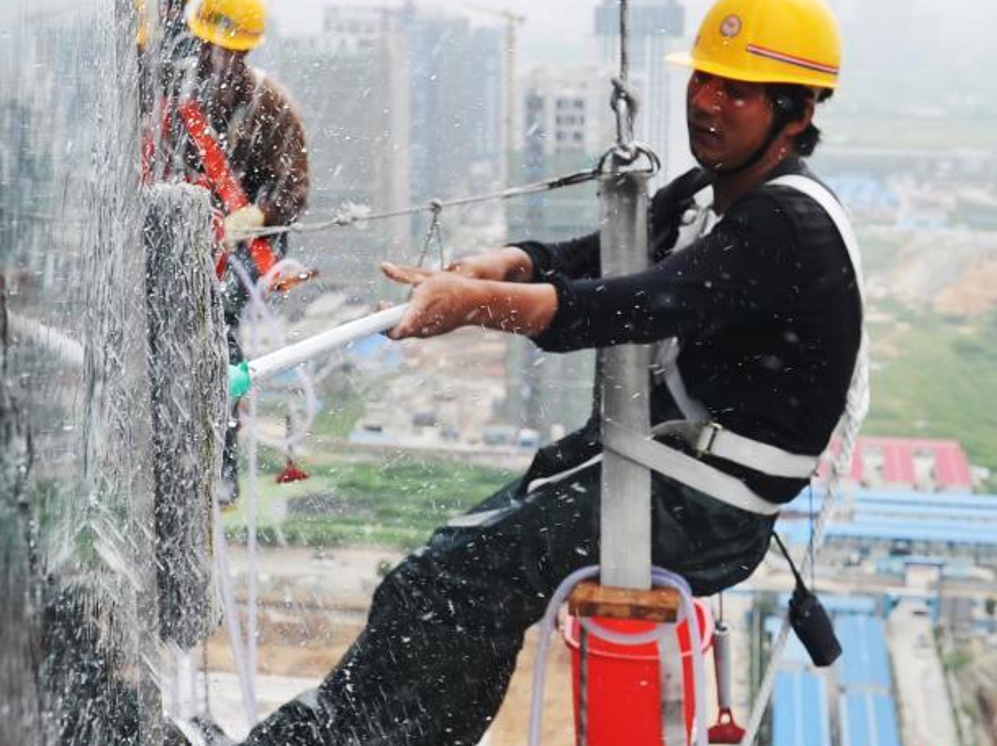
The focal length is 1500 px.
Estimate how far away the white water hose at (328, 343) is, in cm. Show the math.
Endpoints: (228, 385), (406, 304)
Real span: about 27.0 cm
Span in the image = sqrt((406 - 228)^2 + (385 - 304)^2) = 196 px
Distance = focal length * real span / span in the image = 1500 * 27.0 / 196 = 206.6 cm
